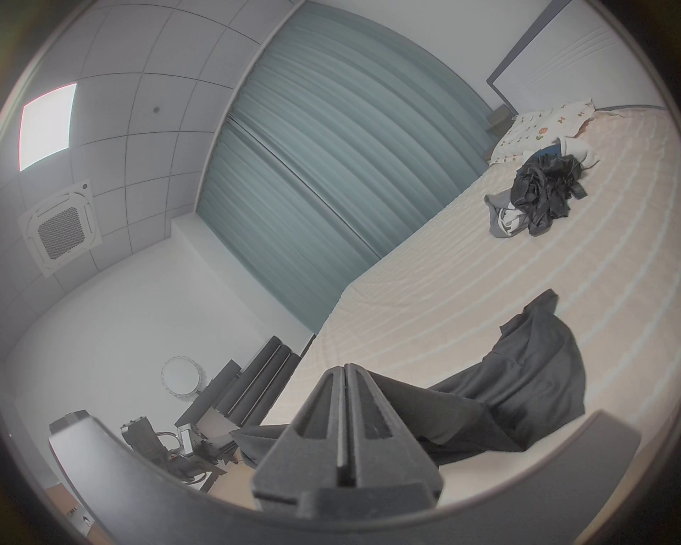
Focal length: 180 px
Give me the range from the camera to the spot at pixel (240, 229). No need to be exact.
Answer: 236 centimetres
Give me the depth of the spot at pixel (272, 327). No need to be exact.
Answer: 249 centimetres
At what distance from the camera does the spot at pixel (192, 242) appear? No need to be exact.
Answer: 228 centimetres
